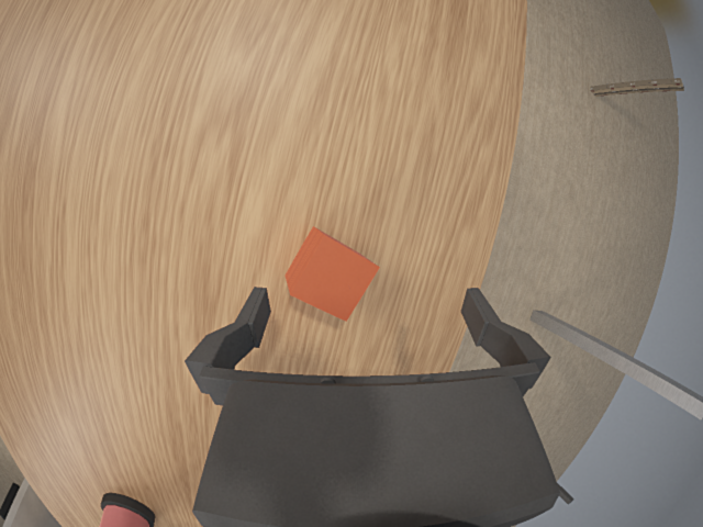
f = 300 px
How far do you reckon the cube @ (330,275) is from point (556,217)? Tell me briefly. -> approx 60.7 inches
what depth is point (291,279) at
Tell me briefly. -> It's roughly 8.3 inches from the lens.
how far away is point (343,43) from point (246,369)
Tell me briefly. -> It's about 11.8 inches.
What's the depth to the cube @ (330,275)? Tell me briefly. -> Around 7.8 inches.
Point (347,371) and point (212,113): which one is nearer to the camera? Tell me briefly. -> Point (212,113) is the nearer one.
